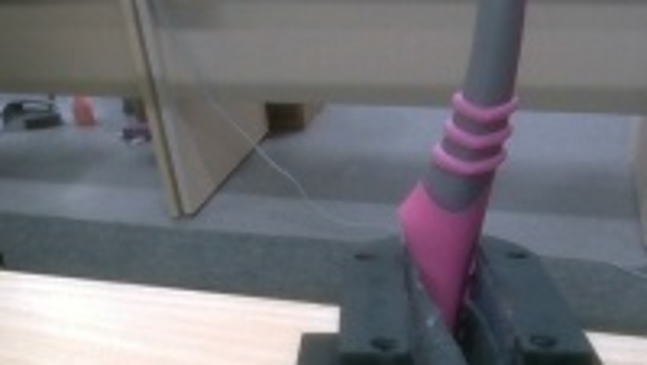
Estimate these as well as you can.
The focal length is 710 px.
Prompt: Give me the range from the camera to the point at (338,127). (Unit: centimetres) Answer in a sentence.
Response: In camera coordinates, the point at (338,127) has a depth of 234.5cm.

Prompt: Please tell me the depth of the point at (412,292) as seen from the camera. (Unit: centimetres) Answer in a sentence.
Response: The point at (412,292) lies at roughly 9.1cm from the camera.

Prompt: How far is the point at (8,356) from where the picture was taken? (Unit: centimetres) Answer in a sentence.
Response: From the lens, the point at (8,356) is about 42.3cm away.

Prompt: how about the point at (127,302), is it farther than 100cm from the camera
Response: No.

